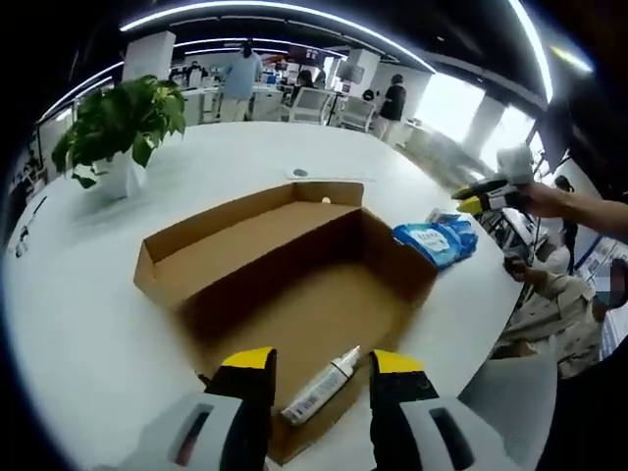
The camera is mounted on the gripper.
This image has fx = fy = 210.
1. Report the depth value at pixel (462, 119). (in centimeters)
In camera coordinates, pixel (462, 119) has a depth of 277.0 cm.
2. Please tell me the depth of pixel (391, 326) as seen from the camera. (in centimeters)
The depth of pixel (391, 326) is 27.7 cm.
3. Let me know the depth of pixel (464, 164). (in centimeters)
From the viewpoint of this photo, pixel (464, 164) is 296.4 cm away.
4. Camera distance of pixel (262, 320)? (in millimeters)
Pixel (262, 320) appears at a camera distance of 239 mm.
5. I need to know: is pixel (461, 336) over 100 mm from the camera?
Yes
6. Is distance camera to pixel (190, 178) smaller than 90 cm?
Yes
